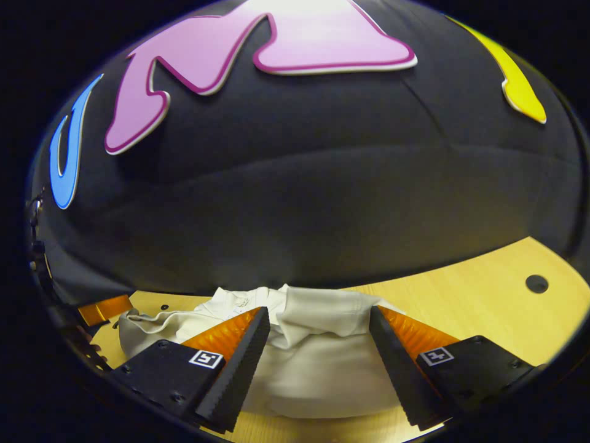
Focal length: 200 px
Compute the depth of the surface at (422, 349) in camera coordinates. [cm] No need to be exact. 6 cm
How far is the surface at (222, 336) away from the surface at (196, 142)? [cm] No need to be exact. 19 cm
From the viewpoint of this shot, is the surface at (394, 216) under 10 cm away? no
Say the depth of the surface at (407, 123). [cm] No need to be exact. 15 cm
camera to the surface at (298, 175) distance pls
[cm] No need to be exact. 19 cm
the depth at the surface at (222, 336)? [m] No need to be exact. 0.09 m
